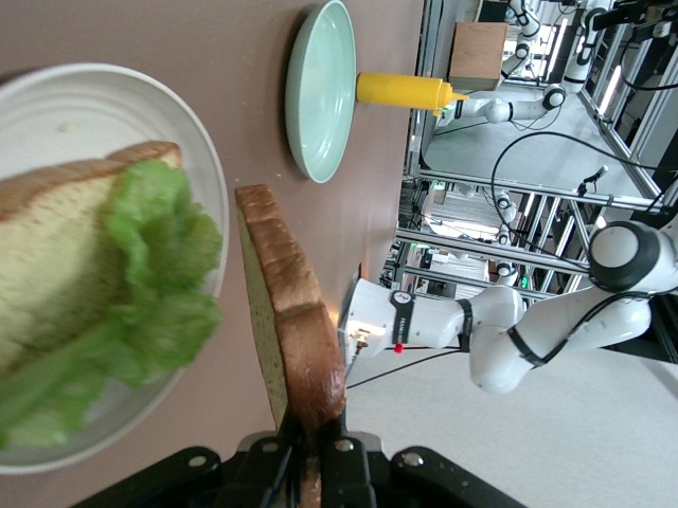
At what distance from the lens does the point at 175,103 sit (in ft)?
0.801

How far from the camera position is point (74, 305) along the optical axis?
0.656ft

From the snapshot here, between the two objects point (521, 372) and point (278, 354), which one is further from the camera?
point (521, 372)

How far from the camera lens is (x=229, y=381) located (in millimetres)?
422

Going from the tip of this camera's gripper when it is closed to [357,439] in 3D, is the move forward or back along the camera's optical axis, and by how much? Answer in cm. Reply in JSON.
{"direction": "back", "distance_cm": 4.1}

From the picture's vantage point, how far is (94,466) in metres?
0.258

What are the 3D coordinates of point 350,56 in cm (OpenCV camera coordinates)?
(1.0, -26.2, 52.9)

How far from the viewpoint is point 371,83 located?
64.2 cm

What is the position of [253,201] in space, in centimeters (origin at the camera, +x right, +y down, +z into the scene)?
(-3.9, -2.5, 17.9)

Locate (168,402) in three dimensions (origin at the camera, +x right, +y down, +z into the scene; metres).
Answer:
(-0.138, 0.115, 0.325)

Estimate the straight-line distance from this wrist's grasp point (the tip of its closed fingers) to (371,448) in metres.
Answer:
0.040

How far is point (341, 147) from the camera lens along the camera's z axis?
0.573 meters

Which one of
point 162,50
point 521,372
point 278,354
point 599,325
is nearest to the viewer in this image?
point 278,354

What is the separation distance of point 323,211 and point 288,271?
0.491 m

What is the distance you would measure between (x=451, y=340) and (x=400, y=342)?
0.113m

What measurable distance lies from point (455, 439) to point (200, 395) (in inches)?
32.64

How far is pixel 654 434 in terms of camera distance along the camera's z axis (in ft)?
3.442

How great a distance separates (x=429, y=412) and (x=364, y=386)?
0.597 ft

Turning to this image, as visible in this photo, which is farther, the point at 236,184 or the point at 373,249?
the point at 373,249

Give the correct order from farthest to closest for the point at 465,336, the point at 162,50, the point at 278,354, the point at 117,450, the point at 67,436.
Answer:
the point at 465,336 > the point at 117,450 > the point at 162,50 > the point at 67,436 > the point at 278,354

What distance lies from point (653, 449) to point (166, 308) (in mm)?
1251

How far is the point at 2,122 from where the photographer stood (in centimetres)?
16.2

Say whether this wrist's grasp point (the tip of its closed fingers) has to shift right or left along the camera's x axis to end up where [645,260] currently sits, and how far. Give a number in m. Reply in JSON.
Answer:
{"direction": "right", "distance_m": 0.462}

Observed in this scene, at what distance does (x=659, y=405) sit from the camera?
113.1cm

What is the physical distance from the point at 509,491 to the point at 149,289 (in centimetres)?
96.6

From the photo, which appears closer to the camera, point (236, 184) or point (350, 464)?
point (350, 464)

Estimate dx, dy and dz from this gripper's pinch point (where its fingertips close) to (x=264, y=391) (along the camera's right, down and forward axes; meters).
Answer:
(-0.091, 0.109, 0.365)
